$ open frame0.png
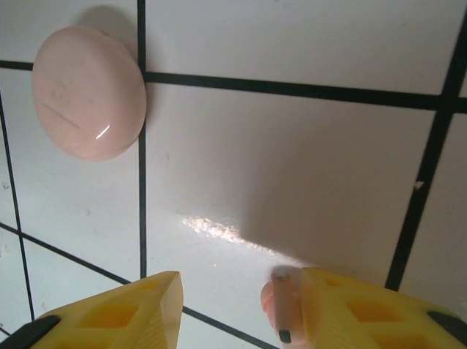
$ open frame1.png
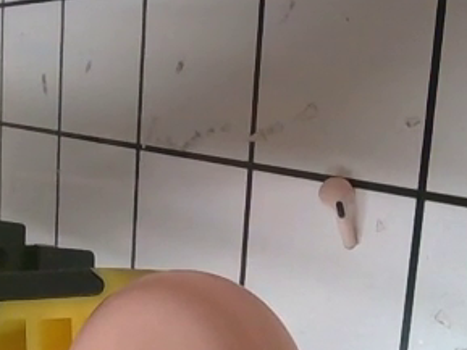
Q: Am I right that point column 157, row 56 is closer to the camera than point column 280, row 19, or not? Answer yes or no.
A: No.
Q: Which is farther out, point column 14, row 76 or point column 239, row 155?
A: point column 14, row 76
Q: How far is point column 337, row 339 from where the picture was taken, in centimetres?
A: 30.4
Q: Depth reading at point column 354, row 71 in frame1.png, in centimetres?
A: 29.2
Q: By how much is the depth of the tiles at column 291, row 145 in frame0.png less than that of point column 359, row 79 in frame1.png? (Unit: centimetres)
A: 19.7
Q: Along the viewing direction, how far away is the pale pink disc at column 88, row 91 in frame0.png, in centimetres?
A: 9.9
